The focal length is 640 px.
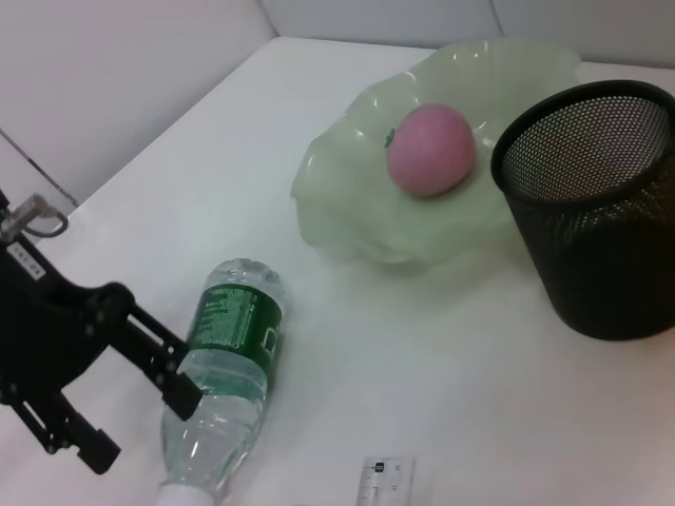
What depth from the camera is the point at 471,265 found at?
416mm

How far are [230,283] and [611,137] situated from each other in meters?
0.250

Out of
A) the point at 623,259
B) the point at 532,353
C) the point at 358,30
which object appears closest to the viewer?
the point at 623,259

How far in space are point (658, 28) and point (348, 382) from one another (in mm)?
316

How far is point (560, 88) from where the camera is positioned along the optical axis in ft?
1.408

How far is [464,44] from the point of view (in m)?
0.495

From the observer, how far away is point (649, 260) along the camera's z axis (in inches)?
11.40

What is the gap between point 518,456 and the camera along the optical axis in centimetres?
31.5

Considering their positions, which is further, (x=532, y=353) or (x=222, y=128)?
(x=222, y=128)

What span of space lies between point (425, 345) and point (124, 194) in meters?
0.498

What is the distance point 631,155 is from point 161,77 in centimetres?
66.4

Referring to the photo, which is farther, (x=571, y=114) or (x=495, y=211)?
(x=495, y=211)

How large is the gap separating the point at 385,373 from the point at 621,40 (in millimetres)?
297

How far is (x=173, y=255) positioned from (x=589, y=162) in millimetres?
400

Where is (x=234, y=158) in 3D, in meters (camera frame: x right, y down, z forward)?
(-0.118, -0.103, 0.685)

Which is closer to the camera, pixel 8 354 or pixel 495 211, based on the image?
pixel 8 354

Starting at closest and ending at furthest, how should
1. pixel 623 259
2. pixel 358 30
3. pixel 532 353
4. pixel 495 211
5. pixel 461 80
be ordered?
pixel 623 259 → pixel 532 353 → pixel 495 211 → pixel 461 80 → pixel 358 30

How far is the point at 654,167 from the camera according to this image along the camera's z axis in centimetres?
25.6

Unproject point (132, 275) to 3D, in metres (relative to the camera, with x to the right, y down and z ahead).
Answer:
(-0.204, 0.020, 0.618)

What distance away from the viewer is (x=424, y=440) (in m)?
0.345

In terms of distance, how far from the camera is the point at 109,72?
80.6 centimetres

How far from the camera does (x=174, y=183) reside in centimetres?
71.3

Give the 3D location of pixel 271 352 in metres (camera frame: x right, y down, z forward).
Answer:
(-0.048, 0.065, 0.420)
